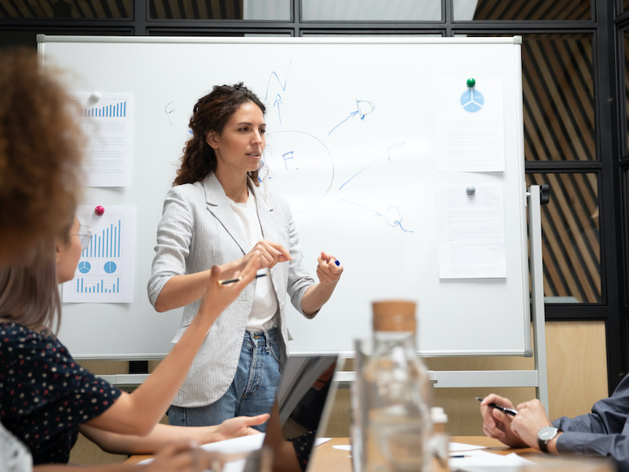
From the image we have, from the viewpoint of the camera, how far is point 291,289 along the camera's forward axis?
219cm

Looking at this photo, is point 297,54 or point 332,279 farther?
point 297,54

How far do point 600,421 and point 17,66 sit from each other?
59.3 inches

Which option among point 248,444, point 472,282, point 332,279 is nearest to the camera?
point 248,444

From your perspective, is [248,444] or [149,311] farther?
[149,311]

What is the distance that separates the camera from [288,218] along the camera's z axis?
7.30 feet

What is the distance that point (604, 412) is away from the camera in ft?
5.01

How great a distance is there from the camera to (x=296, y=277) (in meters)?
2.17

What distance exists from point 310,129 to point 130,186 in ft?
2.58

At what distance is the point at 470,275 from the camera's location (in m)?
2.50

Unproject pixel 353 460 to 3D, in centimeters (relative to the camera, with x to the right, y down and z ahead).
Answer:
(6, 32, 87)

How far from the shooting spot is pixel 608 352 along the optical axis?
2.91 meters

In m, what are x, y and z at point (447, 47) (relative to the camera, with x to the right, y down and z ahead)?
(0.57, -0.81, 2.62)

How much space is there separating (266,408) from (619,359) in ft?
6.18

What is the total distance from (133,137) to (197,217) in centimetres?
77

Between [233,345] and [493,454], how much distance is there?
0.92 m

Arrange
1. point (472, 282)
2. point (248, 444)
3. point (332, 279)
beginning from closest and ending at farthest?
1. point (248, 444)
2. point (332, 279)
3. point (472, 282)

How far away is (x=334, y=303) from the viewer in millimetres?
2503

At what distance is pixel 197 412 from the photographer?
6.13 feet

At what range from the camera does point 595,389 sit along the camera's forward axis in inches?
114

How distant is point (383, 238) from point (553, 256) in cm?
110

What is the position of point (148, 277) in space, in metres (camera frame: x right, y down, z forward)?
(-0.67, 0.17, 2.50)
